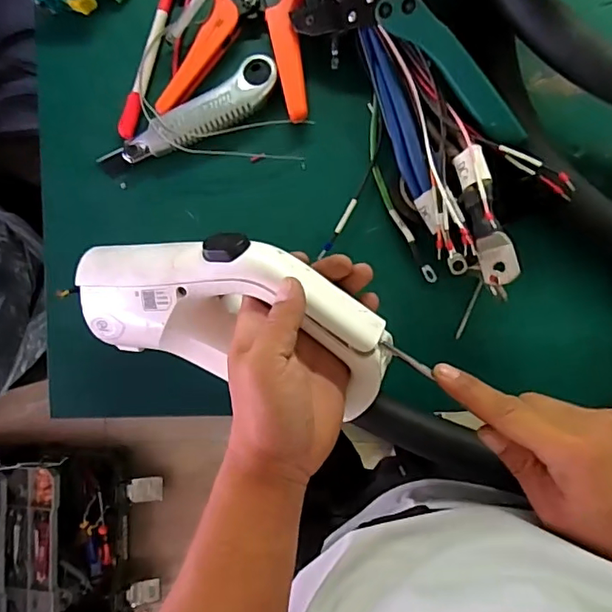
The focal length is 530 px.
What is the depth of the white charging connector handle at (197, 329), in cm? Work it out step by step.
Opposite edges: (78, 262), (389, 361)
Real span across the line of sight ≈ 22.5 cm
Apparent span = √((389 - 78)² + (361 - 262)²) = 326 px
Distance from the camera = focal length × real span / apparent span = 530 × 22.5 / 326 = 36.6 cm
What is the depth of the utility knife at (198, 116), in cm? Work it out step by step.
Opposite edges: (106, 162), (273, 58)
Real span across the line of sight ≈ 17.0 cm
Apparent span = √((273 - 106)² + (162 - 58)²) = 197 px
Distance from the camera = focal length × real span / apparent span = 530 × 17.0 / 197 = 45.7 cm
